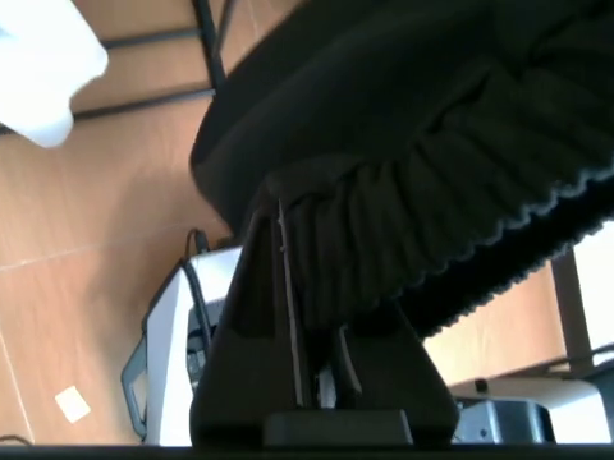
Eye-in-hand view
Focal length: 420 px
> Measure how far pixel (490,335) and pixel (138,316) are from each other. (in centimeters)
Taking depth into account, pixel (490,335) and pixel (138,316) are 111.6 centimeters apart.
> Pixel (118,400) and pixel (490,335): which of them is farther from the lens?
Between pixel (490,335) and pixel (118,400), the one that lies farther from the camera is pixel (490,335).
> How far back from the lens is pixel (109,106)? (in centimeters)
From the lens, pixel (109,106) is about 104.4 centimeters away.
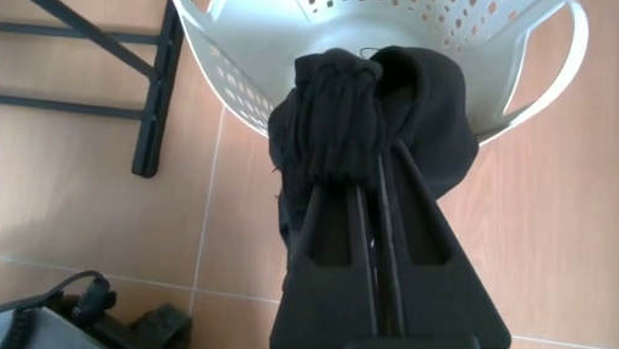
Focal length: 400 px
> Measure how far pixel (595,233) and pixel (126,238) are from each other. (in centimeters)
Taking depth into account, pixel (595,233) and pixel (126,238) are 90.0 centimeters apart.
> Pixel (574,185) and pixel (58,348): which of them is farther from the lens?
Between pixel (58,348) and pixel (574,185), the one that lies farther from the camera is pixel (574,185).
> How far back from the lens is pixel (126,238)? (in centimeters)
From the lens, pixel (126,238) is about 82.7 centimeters away.
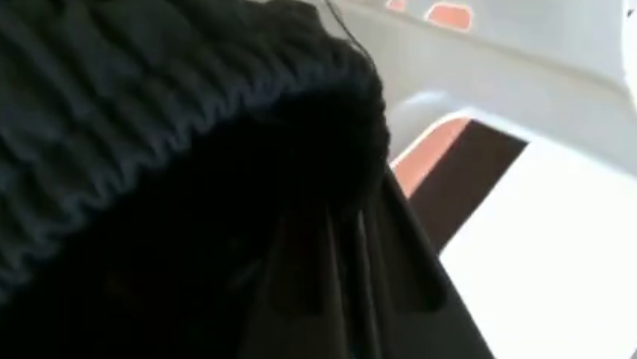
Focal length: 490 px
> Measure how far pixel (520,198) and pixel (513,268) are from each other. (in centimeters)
Taking depth into account, pixel (520,198) and pixel (513,268) are 8.5 centimeters apart.
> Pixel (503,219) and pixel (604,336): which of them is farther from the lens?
Between pixel (604,336) and pixel (503,219), the one that lies farther from the camera is pixel (503,219).
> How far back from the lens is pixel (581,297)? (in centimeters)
From the lens, pixel (581,297) is about 47.2 centimeters away.
